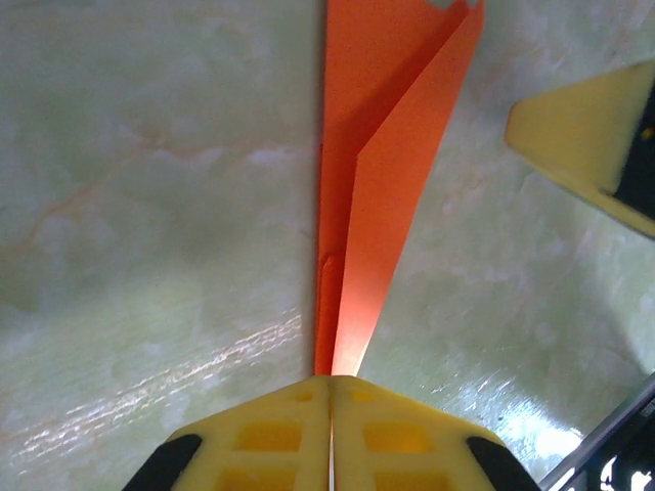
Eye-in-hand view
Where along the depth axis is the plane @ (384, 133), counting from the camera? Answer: 16.2 cm
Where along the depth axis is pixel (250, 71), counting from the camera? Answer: 13.2 cm
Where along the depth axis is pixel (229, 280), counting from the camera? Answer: 14.1 cm
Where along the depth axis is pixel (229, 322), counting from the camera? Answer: 14.3 cm
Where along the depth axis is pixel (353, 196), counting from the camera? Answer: 15.9 cm
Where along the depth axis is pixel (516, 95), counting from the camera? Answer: 20.2 cm
